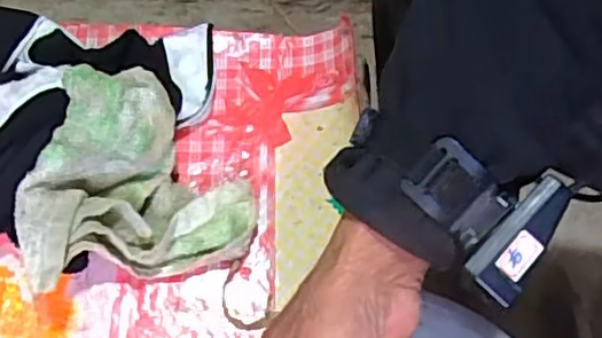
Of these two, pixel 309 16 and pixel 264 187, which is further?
pixel 309 16

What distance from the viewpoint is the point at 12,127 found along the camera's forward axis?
0.43 metres

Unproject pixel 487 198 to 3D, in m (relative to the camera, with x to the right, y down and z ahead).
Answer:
(0.095, 0.015, 0.359)

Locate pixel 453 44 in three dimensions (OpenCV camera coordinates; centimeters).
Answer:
(7.6, -6.2, 34.9)

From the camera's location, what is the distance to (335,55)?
0.51 m

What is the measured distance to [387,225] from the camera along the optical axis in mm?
340

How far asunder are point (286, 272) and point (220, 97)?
5.52 inches

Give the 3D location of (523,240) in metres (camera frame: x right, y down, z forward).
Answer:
(0.111, 0.035, 0.354)

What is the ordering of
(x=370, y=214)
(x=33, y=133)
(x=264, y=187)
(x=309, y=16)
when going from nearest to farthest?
(x=370, y=214) < (x=33, y=133) < (x=264, y=187) < (x=309, y=16)

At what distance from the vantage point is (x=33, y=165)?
0.43 m

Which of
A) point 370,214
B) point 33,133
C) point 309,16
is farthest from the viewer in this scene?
point 309,16

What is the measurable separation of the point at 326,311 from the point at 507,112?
0.13 meters

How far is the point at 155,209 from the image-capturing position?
46.0 centimetres

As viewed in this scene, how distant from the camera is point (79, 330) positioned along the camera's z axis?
43.2 centimetres

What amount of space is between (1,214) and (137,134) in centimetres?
9.9

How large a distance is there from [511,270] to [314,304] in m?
0.10

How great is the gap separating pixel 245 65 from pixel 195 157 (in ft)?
0.27

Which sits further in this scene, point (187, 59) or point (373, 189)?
point (187, 59)

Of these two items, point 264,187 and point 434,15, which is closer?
point 434,15

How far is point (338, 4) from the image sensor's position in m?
0.96

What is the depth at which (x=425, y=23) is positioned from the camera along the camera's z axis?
363 millimetres

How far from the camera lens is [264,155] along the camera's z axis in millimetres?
494

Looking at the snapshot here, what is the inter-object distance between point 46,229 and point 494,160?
0.26m
